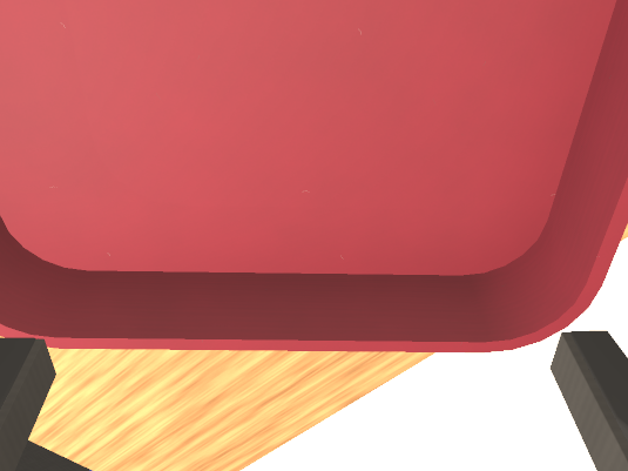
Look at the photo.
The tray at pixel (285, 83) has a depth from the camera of 23 centimetres.
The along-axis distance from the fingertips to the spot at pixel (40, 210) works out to 15 centimetres.
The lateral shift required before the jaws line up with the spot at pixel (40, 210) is 12 centimetres left.
